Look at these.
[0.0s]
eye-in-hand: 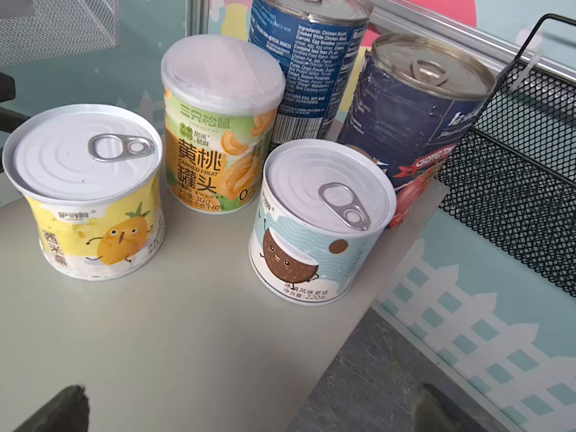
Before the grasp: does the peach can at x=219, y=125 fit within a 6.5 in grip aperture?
yes
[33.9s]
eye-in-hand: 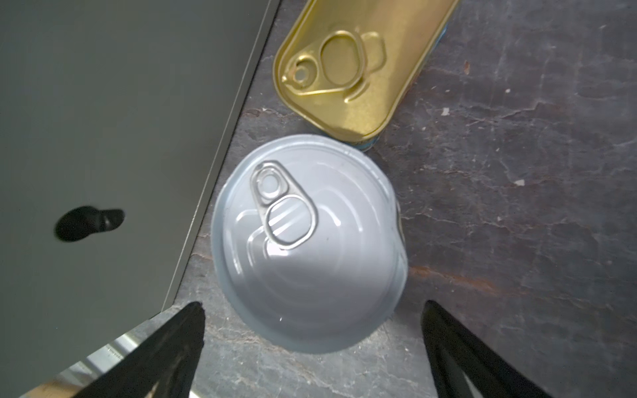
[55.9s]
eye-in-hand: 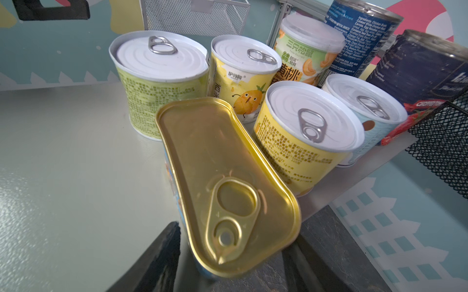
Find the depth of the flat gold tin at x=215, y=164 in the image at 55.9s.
About 3.6 in from the camera.
